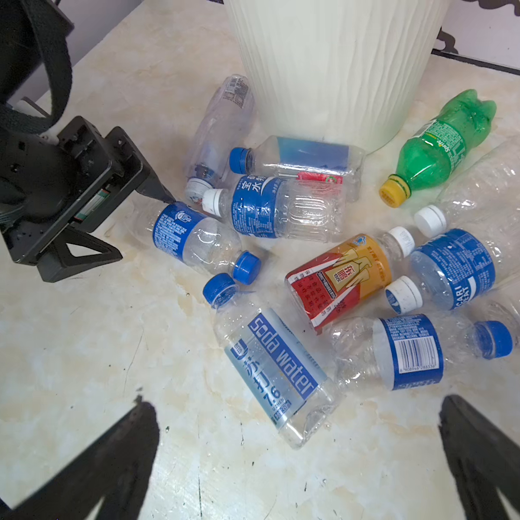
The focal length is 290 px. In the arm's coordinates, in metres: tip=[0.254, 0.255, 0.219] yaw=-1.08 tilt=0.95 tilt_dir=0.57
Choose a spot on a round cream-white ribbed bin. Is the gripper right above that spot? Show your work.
Round cream-white ribbed bin: pixel (335, 67)
Where the gripper would land: (315, 409)
Gap right in the picture ≈ 0.031 m
Gap up in the picture ≈ 0.261 m
Picture right, in the arm's axes = (cos(yaw), sin(yaw)) = (cos(-1.08), sin(-1.08)) = (0.471, -0.882)
Picture up, in the arm's axes = (-sin(yaw), cos(yaw)) = (0.882, 0.471)
Move = gap right · picture right + gap up · picture up = 0.031 · (0.471, -0.882) + 0.261 · (0.882, 0.471) = (0.245, 0.096) m
Goal = tip + move = (0.254, 0.255) + (0.245, 0.096) = (0.499, 0.351) m
Length of the move = √(0.245² + 0.096²) = 0.263 m
Lined up (within 0.02 m)? 0.263 ≥ 0.02, so no
